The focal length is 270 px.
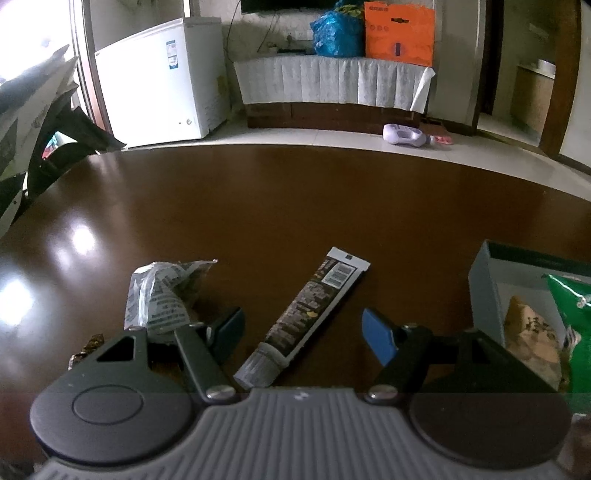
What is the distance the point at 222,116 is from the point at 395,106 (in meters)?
1.318

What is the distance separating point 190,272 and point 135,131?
223.1 cm

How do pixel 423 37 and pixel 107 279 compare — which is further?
pixel 423 37

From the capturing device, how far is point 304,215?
0.276 meters

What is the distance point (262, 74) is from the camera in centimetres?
156.8

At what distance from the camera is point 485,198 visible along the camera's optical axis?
0.290m

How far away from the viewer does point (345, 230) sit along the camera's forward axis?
0.256m

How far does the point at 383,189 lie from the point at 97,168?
0.537 meters

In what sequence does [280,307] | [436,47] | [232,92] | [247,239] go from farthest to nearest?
[232,92]
[436,47]
[247,239]
[280,307]

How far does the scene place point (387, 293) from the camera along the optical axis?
0.201 meters

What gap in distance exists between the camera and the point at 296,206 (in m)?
0.286

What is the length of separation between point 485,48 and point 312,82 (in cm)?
145.6

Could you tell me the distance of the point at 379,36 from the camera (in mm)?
1259

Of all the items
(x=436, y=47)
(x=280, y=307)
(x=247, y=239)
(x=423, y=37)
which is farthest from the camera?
(x=436, y=47)

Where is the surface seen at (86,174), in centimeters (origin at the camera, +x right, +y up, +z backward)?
(-43.6, 14.8, -43.2)

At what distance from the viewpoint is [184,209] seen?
0.298m

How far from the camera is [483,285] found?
16.8 centimetres

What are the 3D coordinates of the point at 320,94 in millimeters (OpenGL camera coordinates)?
(150, 986, -1606)

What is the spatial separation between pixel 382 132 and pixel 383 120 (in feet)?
0.299

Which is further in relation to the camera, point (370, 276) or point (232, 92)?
point (232, 92)

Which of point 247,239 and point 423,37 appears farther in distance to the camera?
point 423,37

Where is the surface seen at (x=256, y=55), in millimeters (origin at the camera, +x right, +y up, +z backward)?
(-333, 1566, -1855)

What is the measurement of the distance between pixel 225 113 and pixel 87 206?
1985 millimetres
